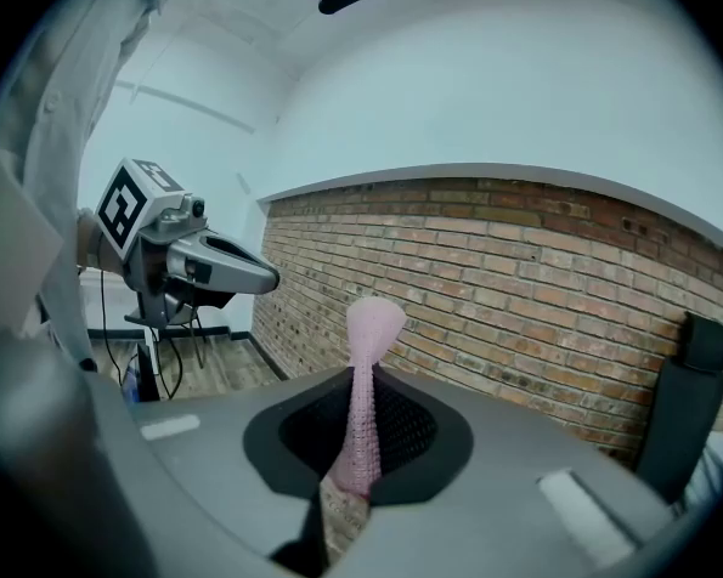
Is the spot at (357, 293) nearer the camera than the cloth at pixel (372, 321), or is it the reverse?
The cloth at pixel (372, 321)

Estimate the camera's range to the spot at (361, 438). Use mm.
82 mm

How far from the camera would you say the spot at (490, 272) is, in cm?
53.5 cm

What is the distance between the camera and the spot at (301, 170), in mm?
998 mm

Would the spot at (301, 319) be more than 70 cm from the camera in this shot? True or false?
True

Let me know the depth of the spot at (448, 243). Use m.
0.623 m

